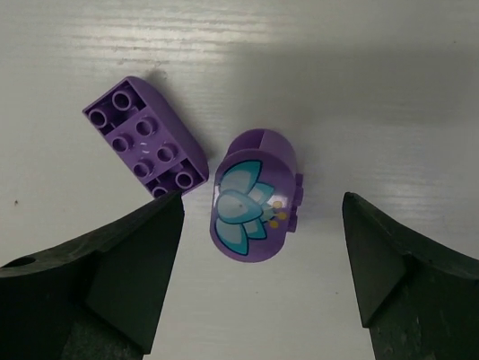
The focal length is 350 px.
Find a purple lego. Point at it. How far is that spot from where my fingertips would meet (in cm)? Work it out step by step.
Where the fingertips would meet: pixel (261, 200), depth ≈ 14.9 cm
Purple lego: pixel (133, 117), depth ≈ 16.7 cm
Forward = object depth - fingertip depth = 16.7 - 14.9 = 1.8 cm
Right of the fingertips ≈ -6.2 cm
Down from the fingertips ≈ -3.7 cm
Distance = √(forward² + right² + down²) = √(1.8² + (-6.2)² + (-3.7)²) = 7.4 cm
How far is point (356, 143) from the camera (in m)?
0.186
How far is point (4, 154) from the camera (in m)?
0.202
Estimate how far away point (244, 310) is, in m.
0.233
